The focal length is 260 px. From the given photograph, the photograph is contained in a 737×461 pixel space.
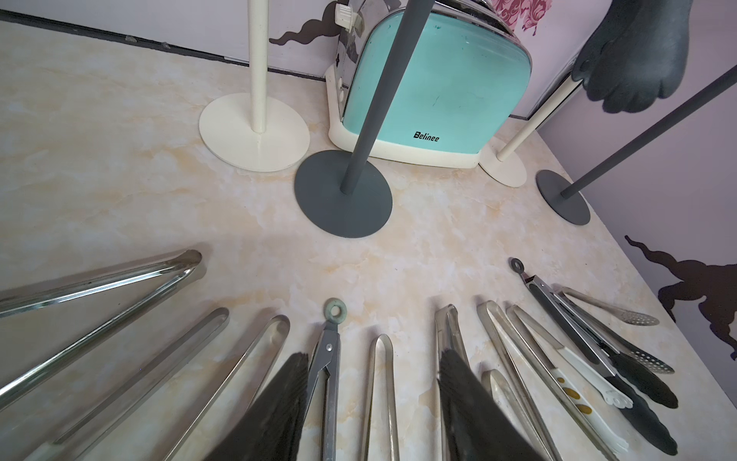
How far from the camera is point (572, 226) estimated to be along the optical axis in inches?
20.81

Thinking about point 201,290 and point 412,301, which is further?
point 412,301

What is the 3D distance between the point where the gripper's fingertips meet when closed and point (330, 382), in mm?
158

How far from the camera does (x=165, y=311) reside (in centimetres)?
22.3

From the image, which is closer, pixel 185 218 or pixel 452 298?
pixel 185 218

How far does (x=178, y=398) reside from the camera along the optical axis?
0.199 meters

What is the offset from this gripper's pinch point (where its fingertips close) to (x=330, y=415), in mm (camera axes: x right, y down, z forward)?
(-34, 101, 118)

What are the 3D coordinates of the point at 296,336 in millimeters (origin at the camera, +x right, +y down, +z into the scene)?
(-72, 105, 249)

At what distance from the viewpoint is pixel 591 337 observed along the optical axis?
1.249 feet

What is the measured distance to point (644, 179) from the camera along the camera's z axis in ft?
1.903

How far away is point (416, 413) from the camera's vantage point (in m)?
0.253

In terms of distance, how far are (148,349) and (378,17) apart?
0.366 meters

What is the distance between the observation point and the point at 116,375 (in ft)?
0.634

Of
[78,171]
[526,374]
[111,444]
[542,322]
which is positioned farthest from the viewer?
[542,322]

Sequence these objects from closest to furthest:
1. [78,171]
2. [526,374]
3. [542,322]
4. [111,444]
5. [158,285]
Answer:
[111,444] → [158,285] → [78,171] → [526,374] → [542,322]

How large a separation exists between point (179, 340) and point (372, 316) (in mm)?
177

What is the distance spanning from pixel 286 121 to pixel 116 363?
307 mm

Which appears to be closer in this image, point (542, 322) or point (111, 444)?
point (111, 444)

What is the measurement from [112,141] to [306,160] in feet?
0.679

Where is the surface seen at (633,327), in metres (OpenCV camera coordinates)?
(0.452, 0.171, 0.441)

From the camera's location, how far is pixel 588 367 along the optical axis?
335mm

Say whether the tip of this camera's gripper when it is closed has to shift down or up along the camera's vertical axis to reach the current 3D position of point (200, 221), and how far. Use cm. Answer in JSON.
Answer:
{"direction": "up", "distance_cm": 5.0}

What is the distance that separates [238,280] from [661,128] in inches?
26.50

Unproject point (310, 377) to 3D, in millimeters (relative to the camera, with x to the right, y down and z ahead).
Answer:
(-52, 127, 222)

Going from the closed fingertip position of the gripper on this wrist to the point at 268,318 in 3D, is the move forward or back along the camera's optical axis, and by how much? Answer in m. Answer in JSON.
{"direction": "forward", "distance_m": 0.153}

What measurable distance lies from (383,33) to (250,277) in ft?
0.921

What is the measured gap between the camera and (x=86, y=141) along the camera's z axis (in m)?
0.267
